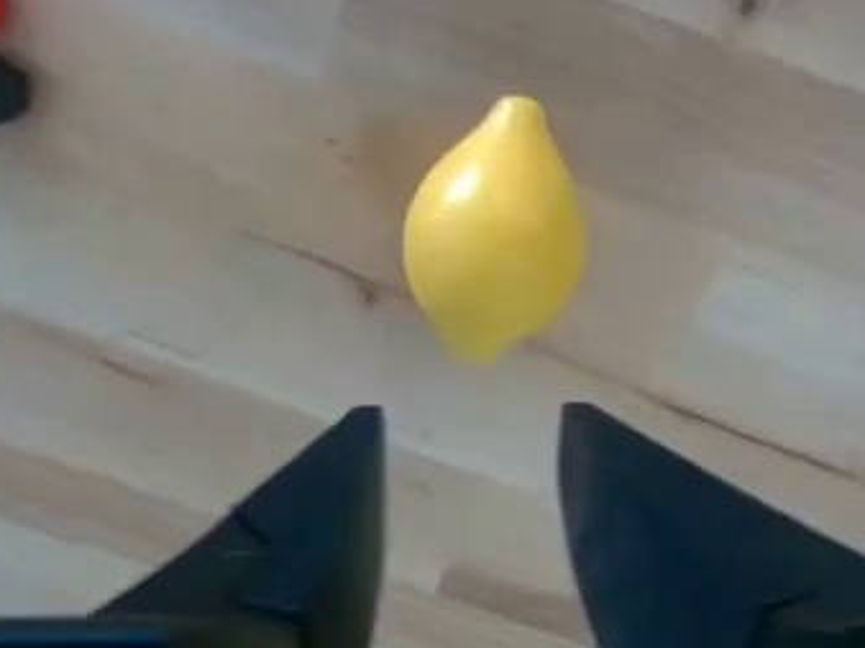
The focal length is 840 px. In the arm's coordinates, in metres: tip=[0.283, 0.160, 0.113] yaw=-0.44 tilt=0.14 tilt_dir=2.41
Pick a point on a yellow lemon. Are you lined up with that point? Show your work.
Yellow lemon: at (492, 224)
Going straight down, the gripper lands at: (508, 274)
Gap right in the image ≈ -0.004 m
Gap up in the image ≈ 0.011 m
Image right, in the arm's axes = (cos(yaw), sin(yaw)) = (cos(-0.44), sin(-0.44)) = (0.905, -0.426)
Image up, in the arm's axes = (-sin(yaw), cos(yaw)) = (0.426, 0.905)
Move = gap right × image right + gap up × image up = -0.004 × (0.905, -0.426) + 0.011 × (0.426, 0.905) = (0.001, 0.012) m
Target = tip + move = (0.283, 0.160) + (0.001, 0.012) = (0.284, 0.172) m
Length of the move = √(0.001² + 0.012²) = 0.012 m
Lined up (within 0.02 m)? 0.012 < 0.02, so yes
